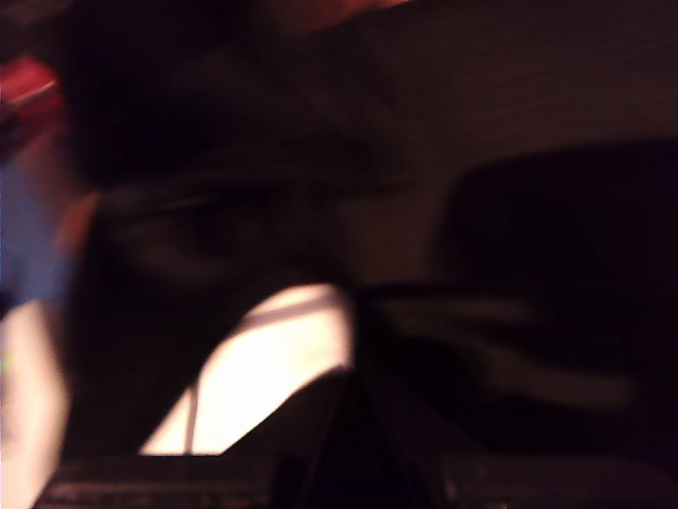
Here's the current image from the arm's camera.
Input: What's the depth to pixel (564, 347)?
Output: Approximately 11.6 centimetres.
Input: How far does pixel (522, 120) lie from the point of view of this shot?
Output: Approximately 12.9 centimetres.
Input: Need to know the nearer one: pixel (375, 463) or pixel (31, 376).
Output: Pixel (375, 463).
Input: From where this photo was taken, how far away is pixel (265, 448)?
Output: Approximately 7.9 centimetres.
